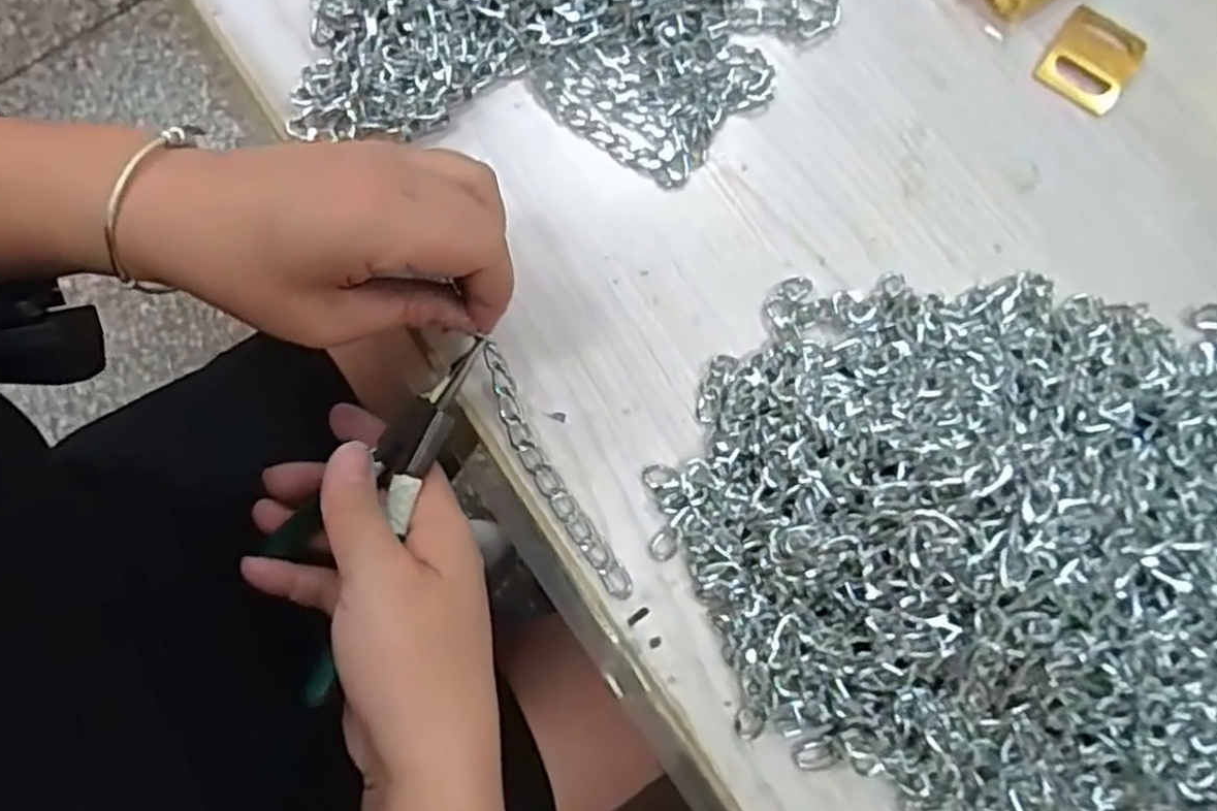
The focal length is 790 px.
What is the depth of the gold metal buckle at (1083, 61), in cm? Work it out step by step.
Opposite edges: (1114, 22), (1066, 99)
Physical span ≈ 4.4 cm
Span in the image = √((1114 - 1066)² + (99 - 22)²) = 91 px
Distance from the camera = focal length × physical span / span in the image = 790 × 4.4 / 91 = 38.2 cm
